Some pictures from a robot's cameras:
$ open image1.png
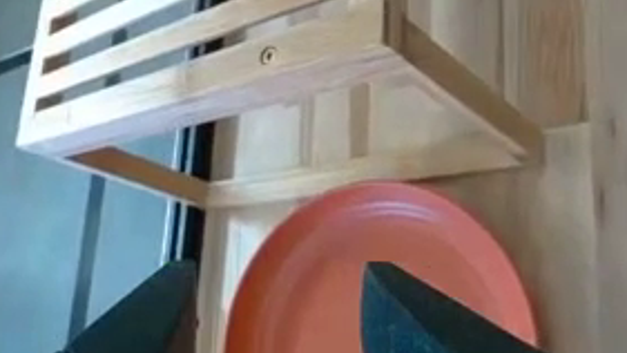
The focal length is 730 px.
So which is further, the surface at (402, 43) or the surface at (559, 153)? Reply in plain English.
That's the surface at (559, 153).
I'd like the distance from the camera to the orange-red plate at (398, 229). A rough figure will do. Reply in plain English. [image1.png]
About 0.43 m from the camera.
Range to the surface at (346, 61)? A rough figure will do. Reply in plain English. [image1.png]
It's roughly 0.29 m from the lens.
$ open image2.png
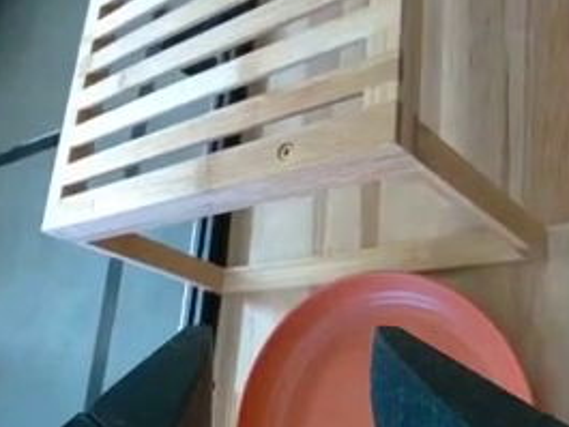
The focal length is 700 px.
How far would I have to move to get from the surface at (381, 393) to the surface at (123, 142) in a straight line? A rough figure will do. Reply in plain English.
Straight line: 0.34 m.
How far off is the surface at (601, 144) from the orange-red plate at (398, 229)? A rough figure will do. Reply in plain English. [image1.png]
My estimate is 0.12 m.
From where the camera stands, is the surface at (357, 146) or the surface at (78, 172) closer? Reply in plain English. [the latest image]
The surface at (357, 146), it seems.
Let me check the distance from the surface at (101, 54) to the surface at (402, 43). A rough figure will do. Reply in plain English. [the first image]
Straight line: 0.18 m.
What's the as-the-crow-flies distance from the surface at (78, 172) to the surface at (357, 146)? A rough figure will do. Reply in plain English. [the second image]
About 0.21 m, straight-line.
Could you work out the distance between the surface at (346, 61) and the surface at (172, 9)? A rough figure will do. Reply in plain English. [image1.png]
Somewhere around 0.13 m.
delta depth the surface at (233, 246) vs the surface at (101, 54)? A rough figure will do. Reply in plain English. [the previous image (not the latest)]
Roughly 0.13 m.
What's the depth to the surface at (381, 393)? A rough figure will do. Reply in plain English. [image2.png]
That's 0.10 m.
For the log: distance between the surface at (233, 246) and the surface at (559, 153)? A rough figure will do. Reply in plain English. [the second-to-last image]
Estimated: 0.23 m.
